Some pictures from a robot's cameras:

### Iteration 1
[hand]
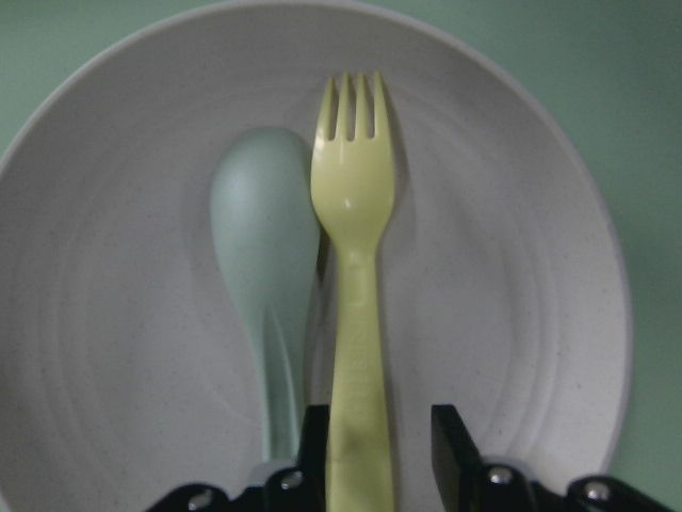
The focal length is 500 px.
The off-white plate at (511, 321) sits 16.6 centimetres from the camera.
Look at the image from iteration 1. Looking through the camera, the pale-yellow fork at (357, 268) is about 16.1 centimetres away.
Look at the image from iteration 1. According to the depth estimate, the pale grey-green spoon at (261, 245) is 15.2 centimetres from the camera.

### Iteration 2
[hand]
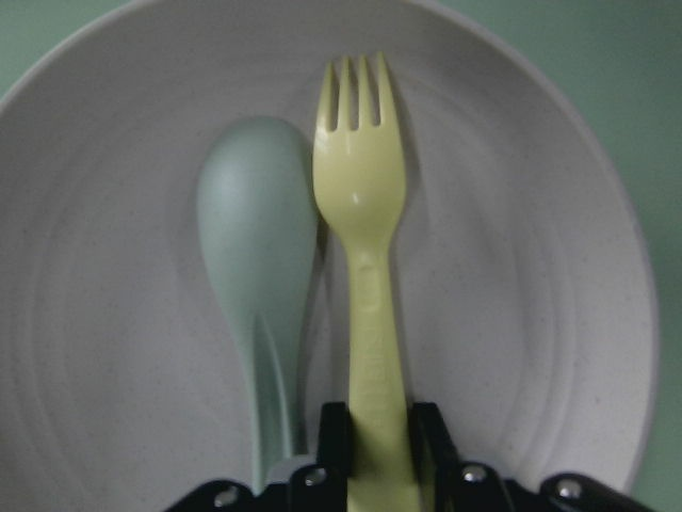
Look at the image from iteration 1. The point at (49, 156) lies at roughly 15.3 centimetres from the camera.
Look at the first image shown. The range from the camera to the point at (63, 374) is 16.6 centimetres.
